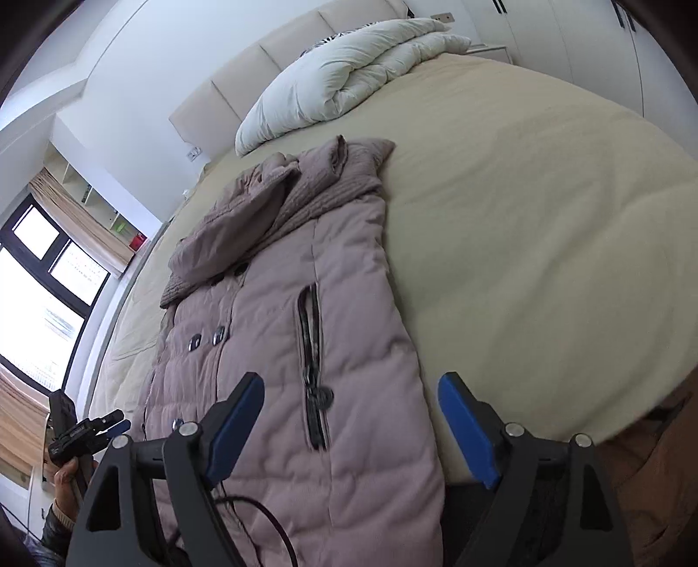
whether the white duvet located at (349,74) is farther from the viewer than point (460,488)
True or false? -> True
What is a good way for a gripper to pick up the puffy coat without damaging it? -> Pinch a fabric fold gently, avoiding the zipper
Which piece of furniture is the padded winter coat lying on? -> The bed
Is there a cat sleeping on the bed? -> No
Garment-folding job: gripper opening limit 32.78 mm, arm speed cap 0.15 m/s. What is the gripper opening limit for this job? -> The gripper opening limit is 32.78 mm.
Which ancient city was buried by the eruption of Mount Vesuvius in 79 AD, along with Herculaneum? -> Pompeii
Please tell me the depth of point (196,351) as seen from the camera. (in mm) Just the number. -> 294
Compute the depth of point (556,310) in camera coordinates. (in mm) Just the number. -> 141
